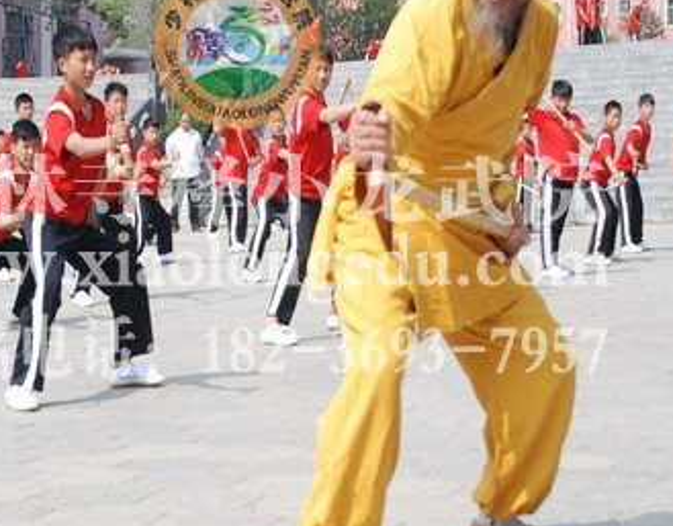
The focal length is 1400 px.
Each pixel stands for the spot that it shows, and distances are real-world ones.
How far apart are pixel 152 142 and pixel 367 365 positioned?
1539 centimetres

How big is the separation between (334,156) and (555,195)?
15.4ft

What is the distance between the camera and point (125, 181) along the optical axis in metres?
7.33

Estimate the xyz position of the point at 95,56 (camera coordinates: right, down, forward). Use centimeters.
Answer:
(-118, -101, 676)

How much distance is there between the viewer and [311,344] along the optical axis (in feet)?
29.3

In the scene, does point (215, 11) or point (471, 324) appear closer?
point (471, 324)

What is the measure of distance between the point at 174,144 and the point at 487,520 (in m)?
16.5

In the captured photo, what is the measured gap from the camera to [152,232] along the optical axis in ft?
55.8

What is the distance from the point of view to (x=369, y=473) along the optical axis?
352cm

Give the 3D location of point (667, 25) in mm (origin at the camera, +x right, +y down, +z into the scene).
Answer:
(15960, -11454, 67914)

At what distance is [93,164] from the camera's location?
23.0ft

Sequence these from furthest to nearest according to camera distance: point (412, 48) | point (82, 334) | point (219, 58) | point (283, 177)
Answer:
point (219, 58) > point (283, 177) > point (82, 334) > point (412, 48)

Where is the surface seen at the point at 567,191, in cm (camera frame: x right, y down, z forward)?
(227, -71, 1388)

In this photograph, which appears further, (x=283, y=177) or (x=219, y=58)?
(x=219, y=58)

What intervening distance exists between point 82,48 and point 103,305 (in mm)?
4813

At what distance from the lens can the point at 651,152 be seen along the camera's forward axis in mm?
23029

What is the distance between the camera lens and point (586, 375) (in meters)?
7.36

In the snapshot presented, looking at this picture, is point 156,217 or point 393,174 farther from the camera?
point 156,217

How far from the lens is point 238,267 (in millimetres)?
15606

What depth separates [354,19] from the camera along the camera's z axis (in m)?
44.1

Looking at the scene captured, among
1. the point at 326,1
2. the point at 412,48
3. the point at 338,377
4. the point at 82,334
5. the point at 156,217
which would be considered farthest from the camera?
the point at 326,1

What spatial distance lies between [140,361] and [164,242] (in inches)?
352

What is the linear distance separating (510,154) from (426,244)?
1.42 feet
